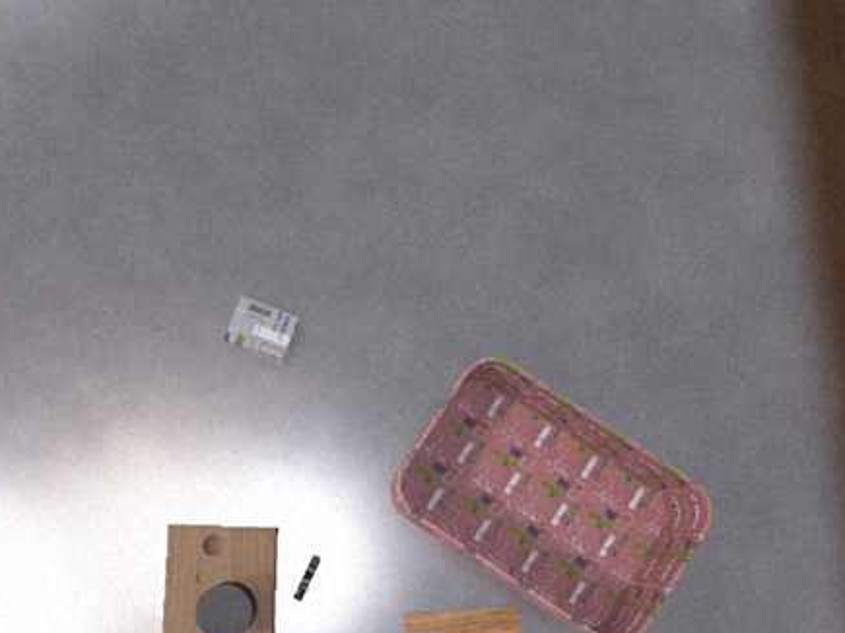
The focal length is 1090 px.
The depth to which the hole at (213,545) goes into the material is 1.4 centimeters.
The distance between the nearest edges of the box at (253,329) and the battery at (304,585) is 17.4 centimeters.
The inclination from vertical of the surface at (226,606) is 90°.
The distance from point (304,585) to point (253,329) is 23.4 centimeters.
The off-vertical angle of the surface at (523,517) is 90°.
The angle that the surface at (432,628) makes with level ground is 0°.
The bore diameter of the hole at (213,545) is 1.8 centimeters.
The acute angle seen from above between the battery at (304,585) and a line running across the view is 66°.
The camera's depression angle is 78°.
